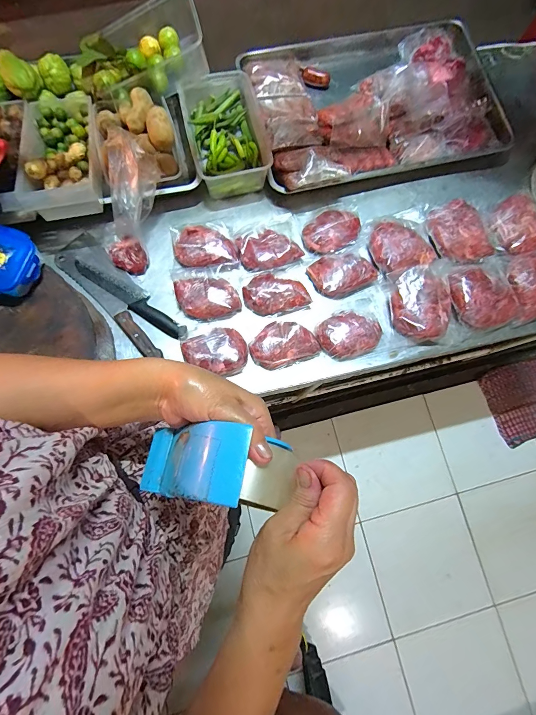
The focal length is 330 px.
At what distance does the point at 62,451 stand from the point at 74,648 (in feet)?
0.395

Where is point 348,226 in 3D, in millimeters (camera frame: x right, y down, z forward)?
(170, -279, 696)

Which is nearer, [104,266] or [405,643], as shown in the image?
[104,266]

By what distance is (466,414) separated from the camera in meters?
1.299

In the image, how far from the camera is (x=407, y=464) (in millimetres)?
1262

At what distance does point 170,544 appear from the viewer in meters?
0.372

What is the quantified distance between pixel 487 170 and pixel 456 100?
6.91 inches

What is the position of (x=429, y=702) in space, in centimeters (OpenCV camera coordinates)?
(54.5, 116.4, 110.8)

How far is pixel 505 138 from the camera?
2.478 ft

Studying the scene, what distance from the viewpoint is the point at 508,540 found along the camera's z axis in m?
1.244

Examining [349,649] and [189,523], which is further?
[349,649]

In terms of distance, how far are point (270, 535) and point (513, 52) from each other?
51.01 inches

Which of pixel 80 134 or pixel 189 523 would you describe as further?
pixel 80 134

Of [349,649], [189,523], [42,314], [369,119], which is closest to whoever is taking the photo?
[189,523]

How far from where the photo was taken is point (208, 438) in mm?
265

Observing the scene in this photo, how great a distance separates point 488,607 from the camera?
1155 millimetres

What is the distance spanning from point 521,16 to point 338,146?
175.5 cm

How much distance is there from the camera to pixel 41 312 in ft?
1.834

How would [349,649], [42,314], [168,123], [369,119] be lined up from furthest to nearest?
[349,649], [369,119], [168,123], [42,314]

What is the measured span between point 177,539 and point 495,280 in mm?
740

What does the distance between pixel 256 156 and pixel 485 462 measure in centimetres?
133.3

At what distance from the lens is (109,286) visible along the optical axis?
26.15 inches

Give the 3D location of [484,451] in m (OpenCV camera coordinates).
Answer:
(0.847, 0.367, 1.281)
